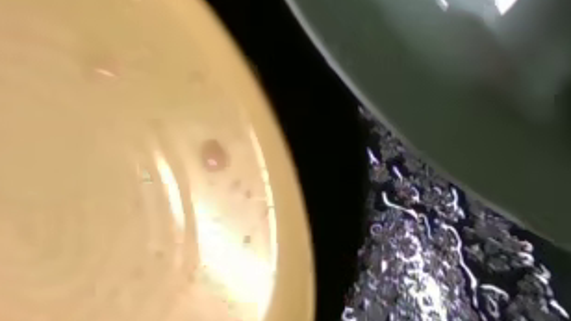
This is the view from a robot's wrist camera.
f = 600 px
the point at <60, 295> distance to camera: 177 mm
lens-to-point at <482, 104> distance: 115 mm
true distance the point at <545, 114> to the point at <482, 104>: 12 mm
